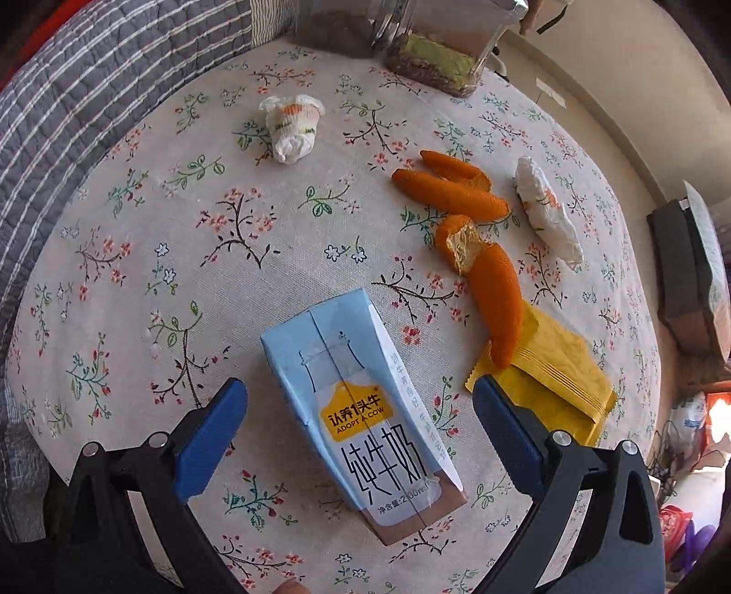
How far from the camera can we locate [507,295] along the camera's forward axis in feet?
0.475

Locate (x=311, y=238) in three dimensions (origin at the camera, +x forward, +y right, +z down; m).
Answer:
(0.153, -0.027, -0.036)

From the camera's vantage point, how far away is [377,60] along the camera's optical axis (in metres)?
0.199

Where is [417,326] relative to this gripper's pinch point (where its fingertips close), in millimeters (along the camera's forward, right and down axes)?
(24, 32, -21)

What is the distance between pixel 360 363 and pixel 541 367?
12.0cm

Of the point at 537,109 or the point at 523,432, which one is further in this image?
the point at 537,109

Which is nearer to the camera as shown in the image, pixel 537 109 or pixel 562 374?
pixel 562 374

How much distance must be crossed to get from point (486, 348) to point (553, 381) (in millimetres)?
54

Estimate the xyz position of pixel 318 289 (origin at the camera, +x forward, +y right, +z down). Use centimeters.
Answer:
(14.8, -2.2, -0.7)

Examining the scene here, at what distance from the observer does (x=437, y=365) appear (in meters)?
0.152

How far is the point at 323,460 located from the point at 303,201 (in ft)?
0.448

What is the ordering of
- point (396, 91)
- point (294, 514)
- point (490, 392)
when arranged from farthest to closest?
point (396, 91) → point (294, 514) → point (490, 392)

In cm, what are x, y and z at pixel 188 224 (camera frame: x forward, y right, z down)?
(14.0, -10.2, -4.6)

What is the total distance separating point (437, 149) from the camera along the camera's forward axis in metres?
0.183

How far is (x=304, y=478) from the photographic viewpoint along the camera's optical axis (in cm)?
12.7

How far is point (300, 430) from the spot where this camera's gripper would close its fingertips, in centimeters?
4.3

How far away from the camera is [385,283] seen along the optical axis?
15.6 cm

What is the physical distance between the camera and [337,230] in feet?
0.512

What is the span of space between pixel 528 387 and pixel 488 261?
0.085 m

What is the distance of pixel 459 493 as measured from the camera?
0.105 metres

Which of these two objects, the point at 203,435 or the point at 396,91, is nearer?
the point at 203,435

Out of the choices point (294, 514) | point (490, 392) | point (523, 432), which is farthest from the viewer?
point (294, 514)

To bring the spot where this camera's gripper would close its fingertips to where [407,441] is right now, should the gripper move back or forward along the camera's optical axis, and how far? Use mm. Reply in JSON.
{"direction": "back", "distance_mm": 23}

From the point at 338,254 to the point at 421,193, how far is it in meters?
0.065

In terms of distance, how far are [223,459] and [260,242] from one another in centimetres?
12.1

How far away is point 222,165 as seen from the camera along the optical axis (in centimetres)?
15.1

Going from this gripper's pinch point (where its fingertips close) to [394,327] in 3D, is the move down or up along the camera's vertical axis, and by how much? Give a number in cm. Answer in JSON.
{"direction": "up", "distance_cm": 2.1}
